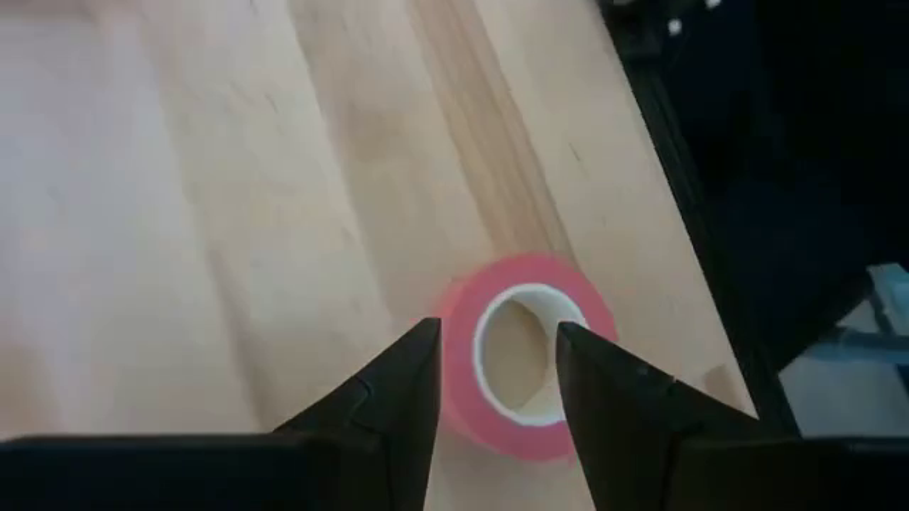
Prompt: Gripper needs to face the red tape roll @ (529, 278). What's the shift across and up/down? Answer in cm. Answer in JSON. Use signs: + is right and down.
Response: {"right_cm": 1.2, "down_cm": -0.1}

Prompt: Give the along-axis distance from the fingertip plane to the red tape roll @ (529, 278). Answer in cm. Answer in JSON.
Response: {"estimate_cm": 3.6}

